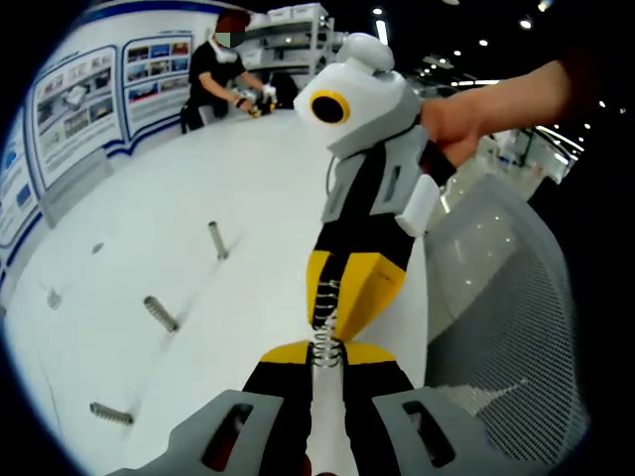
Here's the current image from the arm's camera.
Tell me the distance from the viewpoint to pixel <301, 297>.
Around 0.232m.
From the camera's point of view, is pixel <192, 150> or pixel <223, 264> farther away?
pixel <192, 150>
Taking 0.06m as the threshold, is pixel <378, 188> beyond it from the camera? (yes/no)
yes
What's the as-the-crow-flies distance from pixel <378, 188> to pixel <223, 264>?
About 0.222m apart.
Between pixel <407, 184> and pixel <301, 297>, what's the distance?
~0.176m
How far is pixel <312, 234> to pixel <483, 217>?
About 0.258m, straight-line.
Which is at less depth: pixel <407, 184> or pixel <483, 217>?
That's pixel <407, 184>.
please estimate depth for pixel <312, 234>
Maybe 0.315m.
